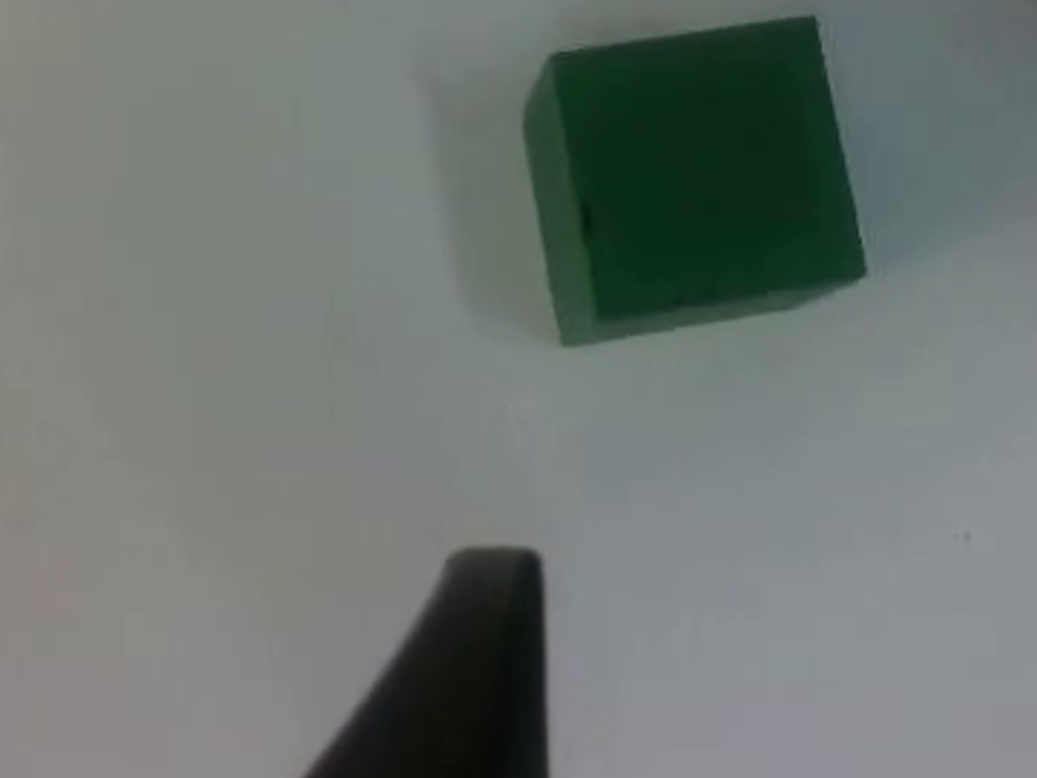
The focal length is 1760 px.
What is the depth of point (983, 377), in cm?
35.9
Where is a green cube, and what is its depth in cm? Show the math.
Location: (693, 176)
Opposite edges: (665, 39), (715, 318)
Span in the image = √((715 − 665)² + (318 − 39)²) = 283 px
Physical span ≈ 5.1 cm
Depth = focal length × physical span ÷ span in the image = 1760 × 5.1 ÷ 283 = 31.7 cm
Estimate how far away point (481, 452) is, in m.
0.34
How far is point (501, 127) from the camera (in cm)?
35.6
